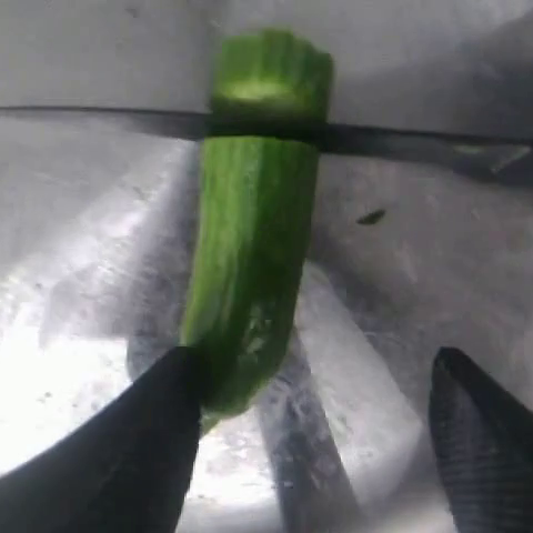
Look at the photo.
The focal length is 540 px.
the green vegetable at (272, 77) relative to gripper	left: 0.9 cm; up: 6.4 cm; forward: 1.6 cm
